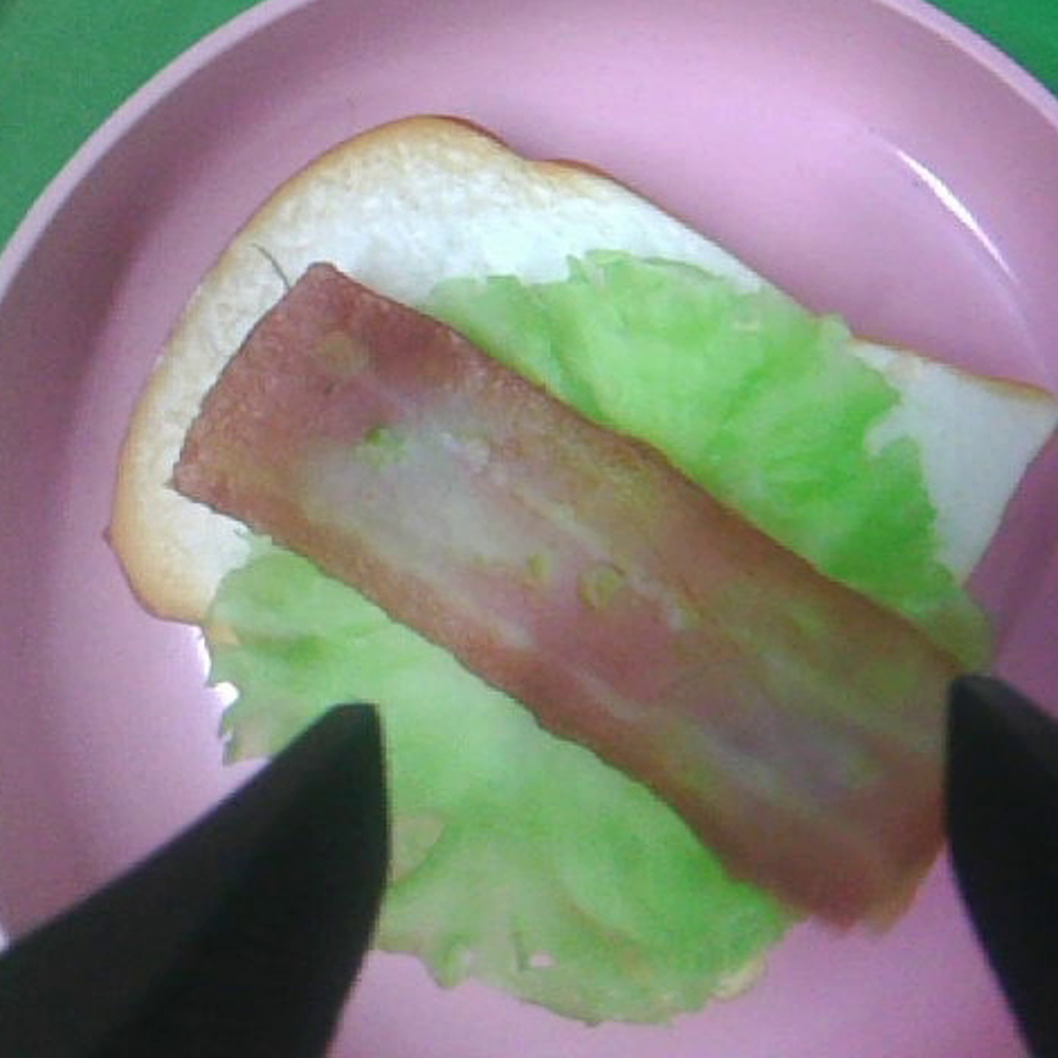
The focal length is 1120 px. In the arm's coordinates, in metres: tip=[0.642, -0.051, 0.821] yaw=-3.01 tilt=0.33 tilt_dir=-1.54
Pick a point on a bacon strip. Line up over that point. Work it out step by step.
Bacon strip: pixel (511, 529)
Where the gripper would land: (630, 668)
Error right in the image: about -0.019 m
Error up in the image: about 0.022 m
Image right, in the arm's axes = (cos(yaw), sin(yaw)) = (cos(-3.01), sin(-3.01)) = (-0.991, -0.131)
Image up, in the arm's axes = (-sin(yaw), cos(yaw)) = (0.131, -0.991)
Move = error right * image right + error up * image up = -0.019 * (-0.991, -0.131) + 0.022 * (0.131, -0.991) = (0.022, -0.019) m
Goal = tip + move = (0.642, -0.051) + (0.022, -0.019) = (0.664, -0.070) m
Distance to move = sqrt(0.022^2 + (-0.019)^2) = 0.029 m
Lined up to begin with (within 0.02 m)? 0.029 >= 0.02, so no
